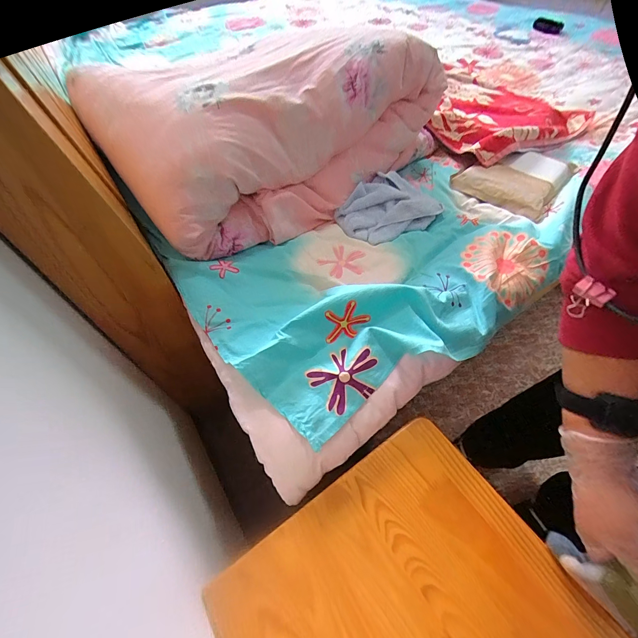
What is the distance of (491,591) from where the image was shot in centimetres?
33.9

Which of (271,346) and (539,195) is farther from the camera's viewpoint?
(539,195)

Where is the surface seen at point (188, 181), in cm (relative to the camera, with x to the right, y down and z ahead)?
(-19.4, -20.4, 47.4)

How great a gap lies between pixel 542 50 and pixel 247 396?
1.640 meters

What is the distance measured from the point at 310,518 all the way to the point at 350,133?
632mm

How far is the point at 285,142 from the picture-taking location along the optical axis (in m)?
0.556

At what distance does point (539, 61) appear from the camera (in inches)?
45.09

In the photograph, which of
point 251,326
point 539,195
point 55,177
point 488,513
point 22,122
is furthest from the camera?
point 539,195

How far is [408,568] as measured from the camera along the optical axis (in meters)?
0.352

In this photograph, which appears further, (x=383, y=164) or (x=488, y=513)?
(x=383, y=164)

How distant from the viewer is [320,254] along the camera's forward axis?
0.590 m

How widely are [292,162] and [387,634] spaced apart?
664 mm

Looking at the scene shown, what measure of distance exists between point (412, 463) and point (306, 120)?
57.4 centimetres

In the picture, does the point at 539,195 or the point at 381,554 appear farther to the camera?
the point at 539,195

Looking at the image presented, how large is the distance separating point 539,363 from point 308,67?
100.2 centimetres

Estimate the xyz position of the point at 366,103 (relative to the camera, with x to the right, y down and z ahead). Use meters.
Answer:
(0.087, -0.400, 0.594)

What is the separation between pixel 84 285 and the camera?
439 mm

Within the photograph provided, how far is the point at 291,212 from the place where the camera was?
0.613 meters

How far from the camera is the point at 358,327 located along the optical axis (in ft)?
1.558

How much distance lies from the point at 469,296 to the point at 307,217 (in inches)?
13.12

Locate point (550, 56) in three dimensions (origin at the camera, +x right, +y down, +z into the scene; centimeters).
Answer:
(84.2, -95.4, 116.1)

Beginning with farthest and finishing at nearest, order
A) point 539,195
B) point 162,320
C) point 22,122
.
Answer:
1. point 539,195
2. point 162,320
3. point 22,122

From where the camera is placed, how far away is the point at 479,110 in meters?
0.889
